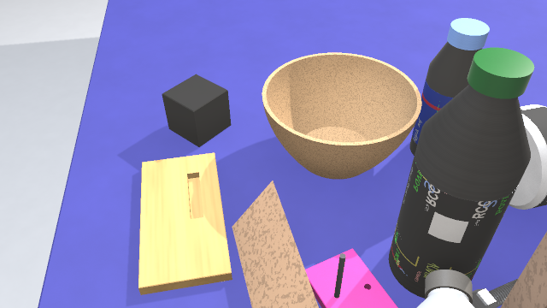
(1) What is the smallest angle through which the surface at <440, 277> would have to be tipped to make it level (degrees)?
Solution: 32°.
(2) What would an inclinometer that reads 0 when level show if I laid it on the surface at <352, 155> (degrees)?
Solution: 77°.
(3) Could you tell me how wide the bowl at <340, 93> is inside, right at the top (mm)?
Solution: 134 mm.
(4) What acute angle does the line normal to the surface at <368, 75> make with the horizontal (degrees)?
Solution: 16°.
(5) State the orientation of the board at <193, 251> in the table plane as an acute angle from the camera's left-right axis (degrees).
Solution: 79°.
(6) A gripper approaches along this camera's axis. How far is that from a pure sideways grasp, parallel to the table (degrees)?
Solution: 42°.
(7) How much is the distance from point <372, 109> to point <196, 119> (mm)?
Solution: 176 mm.
